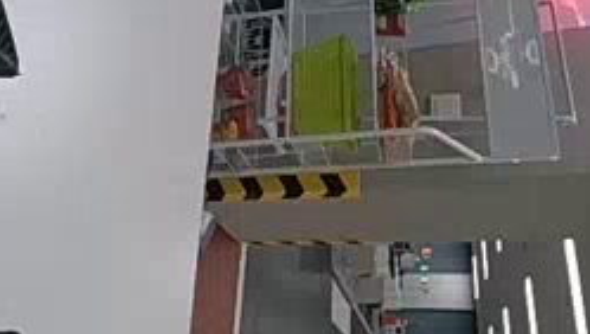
Check whether the distance from the camera to point 541,332 is below 3.7 m.
No
Check whether the distance from the camera to point 242,219 is below 1.2 m.
No
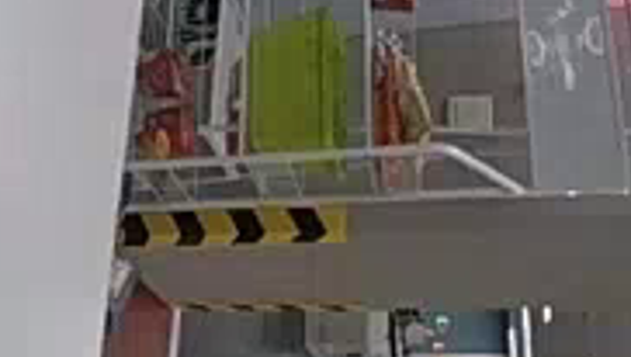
Check whether the distance from the camera to point 559,150 is below 4 m.
Yes
Check whether the distance from the camera to point 539,285 is below 5 m.
Yes
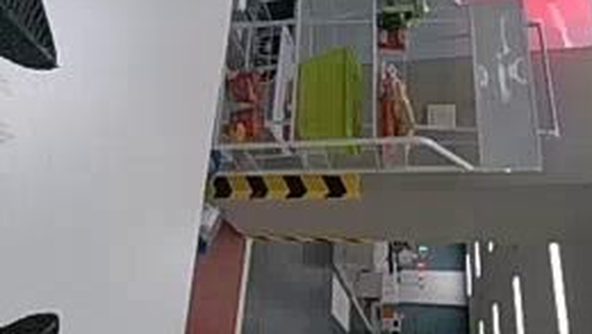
Check whether the distance from the camera to point 549,228 is below 5.4 m.
Yes
Check whether the distance from the camera to point 269,255 is below 2 m.
No
